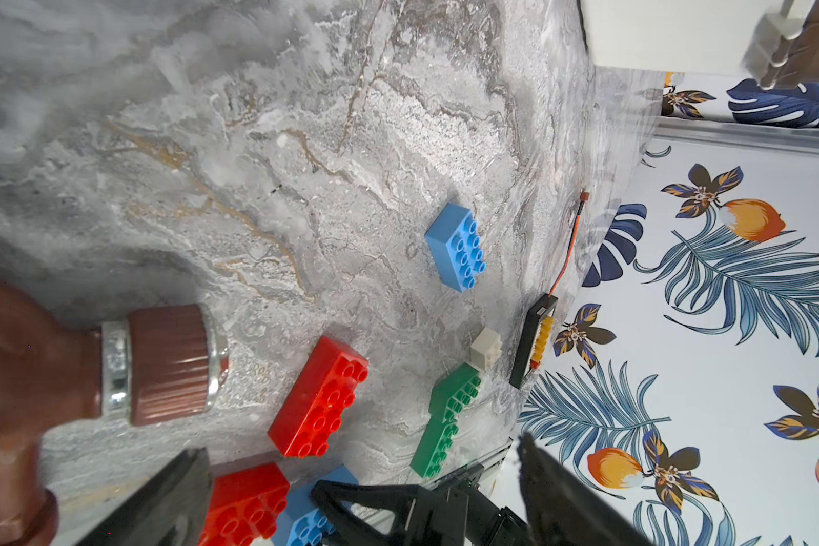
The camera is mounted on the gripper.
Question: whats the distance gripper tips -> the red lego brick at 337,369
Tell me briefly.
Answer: That's about 10.4 centimeters.

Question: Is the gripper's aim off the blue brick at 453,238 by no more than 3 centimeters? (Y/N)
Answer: N

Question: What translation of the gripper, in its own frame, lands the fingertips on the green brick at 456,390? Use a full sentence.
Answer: It's 9.5 centimeters to the right, 17.2 centimeters down and 20.5 centimeters forward in the gripper's frame.

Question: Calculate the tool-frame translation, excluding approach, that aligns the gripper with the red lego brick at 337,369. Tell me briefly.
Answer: Move 1.6 centimeters to the left and 4.7 centimeters down.

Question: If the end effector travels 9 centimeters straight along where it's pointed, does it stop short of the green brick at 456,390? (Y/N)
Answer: Y

